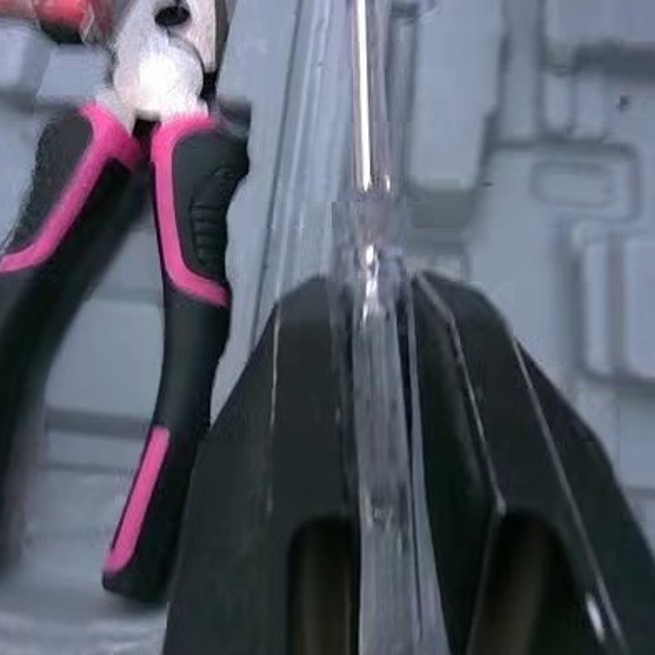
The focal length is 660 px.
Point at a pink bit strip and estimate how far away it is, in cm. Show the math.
Location: (114, 142)
Opposite edges: (40, 264), (117, 122)
Span in pixels = √((117 - 40)² + (264 - 122)²) = 162 px
Physical span ≈ 3.4 cm
Depth = focal length · physical span / span in pixels = 660 · 3.4 / 162 = 13.9 cm
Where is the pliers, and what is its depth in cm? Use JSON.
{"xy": [174, 29], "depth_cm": 15.2}
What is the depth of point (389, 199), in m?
0.12
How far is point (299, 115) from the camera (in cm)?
14.1
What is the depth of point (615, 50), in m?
0.16
